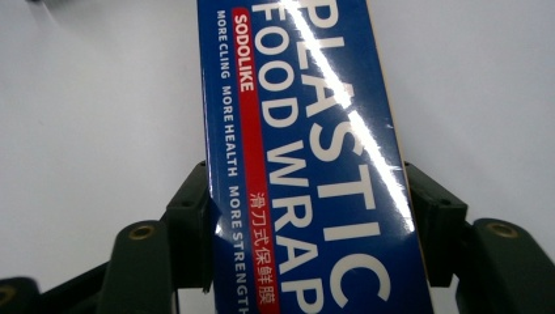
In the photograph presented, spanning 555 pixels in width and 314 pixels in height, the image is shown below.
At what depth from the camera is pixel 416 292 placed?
2.55 inches

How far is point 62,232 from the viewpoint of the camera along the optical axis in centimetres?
15.5

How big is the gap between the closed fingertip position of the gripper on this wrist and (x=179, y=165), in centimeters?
8.4

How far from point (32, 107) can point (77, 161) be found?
0.166 ft

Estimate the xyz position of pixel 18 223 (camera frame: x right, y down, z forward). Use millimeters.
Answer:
(-143, 37, 157)

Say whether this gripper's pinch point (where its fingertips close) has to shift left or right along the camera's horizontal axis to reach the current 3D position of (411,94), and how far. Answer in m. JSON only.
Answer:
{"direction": "right", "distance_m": 0.075}

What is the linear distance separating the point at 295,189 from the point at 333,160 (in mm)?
12

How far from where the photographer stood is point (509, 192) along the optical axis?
15.8cm

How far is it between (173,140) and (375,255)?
0.14m

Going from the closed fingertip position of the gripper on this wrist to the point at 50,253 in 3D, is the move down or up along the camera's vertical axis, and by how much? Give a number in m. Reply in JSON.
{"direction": "down", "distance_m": 0.046}

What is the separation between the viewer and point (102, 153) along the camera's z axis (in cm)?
16.8

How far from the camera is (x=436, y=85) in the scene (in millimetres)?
177

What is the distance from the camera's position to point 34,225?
157mm

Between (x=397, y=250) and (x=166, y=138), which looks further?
(x=166, y=138)

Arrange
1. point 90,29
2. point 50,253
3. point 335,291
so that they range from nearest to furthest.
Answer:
1. point 335,291
2. point 50,253
3. point 90,29

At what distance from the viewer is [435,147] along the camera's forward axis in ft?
0.54

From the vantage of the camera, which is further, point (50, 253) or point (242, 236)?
point (50, 253)

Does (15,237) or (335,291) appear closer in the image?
(335,291)

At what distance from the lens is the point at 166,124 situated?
17.3 centimetres

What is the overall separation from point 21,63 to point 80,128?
6.7 cm

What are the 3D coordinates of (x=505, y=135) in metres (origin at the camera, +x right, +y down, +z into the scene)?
(0.135, -0.013, 0.167)

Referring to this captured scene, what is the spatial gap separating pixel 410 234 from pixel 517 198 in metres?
0.14

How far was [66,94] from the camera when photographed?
0.18 m

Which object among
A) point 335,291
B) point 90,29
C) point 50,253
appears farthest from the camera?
point 90,29

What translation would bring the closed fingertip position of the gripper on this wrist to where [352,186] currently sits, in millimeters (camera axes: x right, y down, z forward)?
(10, 1, -43)

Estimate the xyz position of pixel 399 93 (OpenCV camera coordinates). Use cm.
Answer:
(7.6, -3.9, 17.6)
